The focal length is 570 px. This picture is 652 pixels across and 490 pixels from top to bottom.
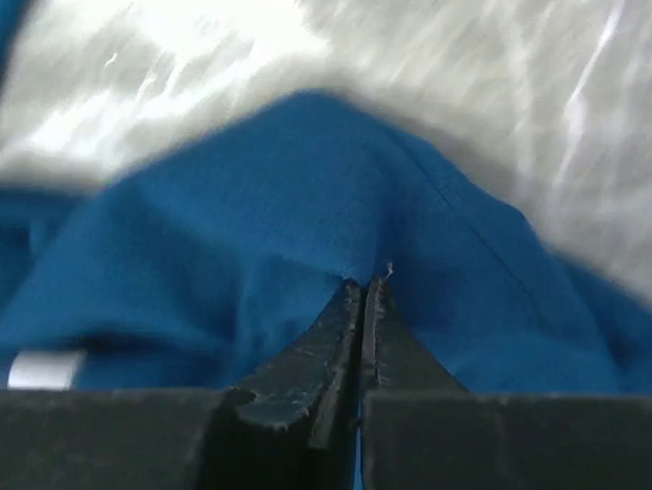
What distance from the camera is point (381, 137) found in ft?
0.539

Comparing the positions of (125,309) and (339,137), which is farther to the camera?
(125,309)

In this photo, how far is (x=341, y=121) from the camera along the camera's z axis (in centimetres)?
16.6

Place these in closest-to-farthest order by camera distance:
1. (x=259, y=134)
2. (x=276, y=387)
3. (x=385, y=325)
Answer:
1. (x=276, y=387)
2. (x=385, y=325)
3. (x=259, y=134)

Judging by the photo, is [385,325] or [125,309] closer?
[385,325]

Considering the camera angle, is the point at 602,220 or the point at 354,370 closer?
the point at 354,370

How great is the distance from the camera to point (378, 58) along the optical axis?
161 millimetres

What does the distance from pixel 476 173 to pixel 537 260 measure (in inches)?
1.27

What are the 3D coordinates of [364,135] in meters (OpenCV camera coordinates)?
(0.011, -0.032, 0.165)

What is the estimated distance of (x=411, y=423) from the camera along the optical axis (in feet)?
0.107

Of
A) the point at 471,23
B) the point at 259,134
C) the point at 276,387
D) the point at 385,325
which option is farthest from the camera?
the point at 259,134

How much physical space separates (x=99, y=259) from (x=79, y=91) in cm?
5.4

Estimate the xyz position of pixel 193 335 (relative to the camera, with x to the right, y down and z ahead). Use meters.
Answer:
(-0.043, 0.029, 0.191)

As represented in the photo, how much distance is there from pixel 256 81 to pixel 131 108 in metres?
0.042

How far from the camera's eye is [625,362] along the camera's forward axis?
0.173 m

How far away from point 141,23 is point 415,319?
0.121m

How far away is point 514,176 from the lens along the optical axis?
16.6 cm

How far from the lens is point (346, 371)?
90 millimetres

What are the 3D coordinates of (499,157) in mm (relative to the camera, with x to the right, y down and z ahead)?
(52, -26, 165)

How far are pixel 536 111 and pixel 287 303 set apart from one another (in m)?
0.095

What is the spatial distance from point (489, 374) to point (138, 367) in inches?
4.55

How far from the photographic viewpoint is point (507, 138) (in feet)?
0.532

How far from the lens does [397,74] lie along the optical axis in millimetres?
162
